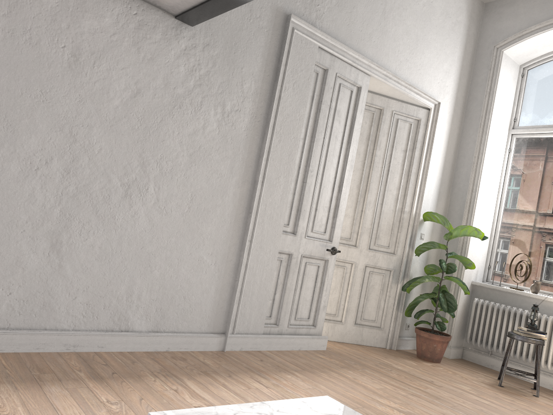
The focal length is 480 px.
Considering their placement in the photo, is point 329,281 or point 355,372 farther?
point 329,281

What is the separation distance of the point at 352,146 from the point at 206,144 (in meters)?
1.72

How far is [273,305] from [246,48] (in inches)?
88.5

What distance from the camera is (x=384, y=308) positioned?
215 inches

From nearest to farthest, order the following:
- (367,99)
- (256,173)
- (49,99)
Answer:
(49,99) < (256,173) < (367,99)

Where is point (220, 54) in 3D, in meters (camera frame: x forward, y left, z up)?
(3.77, 0.44, 1.24)

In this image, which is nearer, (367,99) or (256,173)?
(256,173)

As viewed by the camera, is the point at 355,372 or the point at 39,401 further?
the point at 355,372

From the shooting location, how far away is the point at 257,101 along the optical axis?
4.04m

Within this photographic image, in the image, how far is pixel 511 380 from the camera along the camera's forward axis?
16.6ft

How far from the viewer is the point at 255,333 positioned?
4.24 meters

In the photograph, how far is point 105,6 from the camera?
3.20 m

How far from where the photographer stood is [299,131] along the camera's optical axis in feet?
14.3

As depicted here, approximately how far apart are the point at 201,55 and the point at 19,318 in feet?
7.35

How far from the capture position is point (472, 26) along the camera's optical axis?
5.98m

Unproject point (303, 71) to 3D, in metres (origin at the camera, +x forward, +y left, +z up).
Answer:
(4.33, -0.25, 1.27)

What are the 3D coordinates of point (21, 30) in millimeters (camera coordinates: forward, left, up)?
(2901, 1546, 1096)

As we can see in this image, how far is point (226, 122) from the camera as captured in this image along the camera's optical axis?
3864 mm

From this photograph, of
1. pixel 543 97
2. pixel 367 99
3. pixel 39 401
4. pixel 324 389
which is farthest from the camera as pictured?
pixel 543 97

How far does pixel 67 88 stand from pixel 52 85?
9 cm

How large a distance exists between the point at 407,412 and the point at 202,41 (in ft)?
10.2

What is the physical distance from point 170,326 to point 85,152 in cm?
146

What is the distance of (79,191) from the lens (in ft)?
10.5
